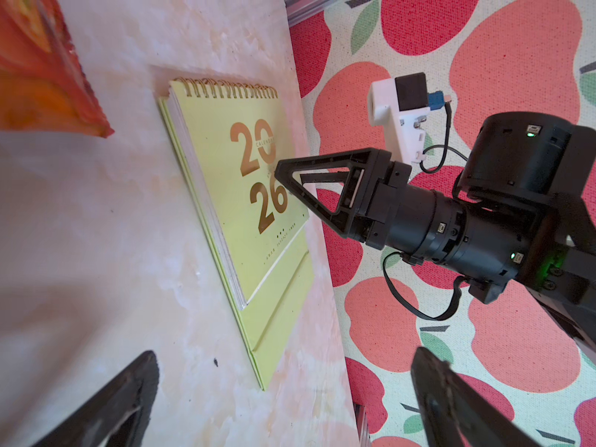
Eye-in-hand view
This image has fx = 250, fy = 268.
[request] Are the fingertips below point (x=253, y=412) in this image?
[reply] No.
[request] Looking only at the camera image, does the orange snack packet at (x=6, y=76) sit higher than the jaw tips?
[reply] Yes.
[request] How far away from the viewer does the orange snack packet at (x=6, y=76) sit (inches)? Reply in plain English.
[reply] Relative to the camera, the orange snack packet at (x=6, y=76) sits at a depth of 2.4 inches.
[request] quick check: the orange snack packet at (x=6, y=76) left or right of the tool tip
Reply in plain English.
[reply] In this image, the orange snack packet at (x=6, y=76) sits on the gripper's left.
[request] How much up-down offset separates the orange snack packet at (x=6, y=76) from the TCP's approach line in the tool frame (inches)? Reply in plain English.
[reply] In the wrist view, the vertical jog that puts the tool tip in line with the orange snack packet at (x=6, y=76) is 3.5 inches up.
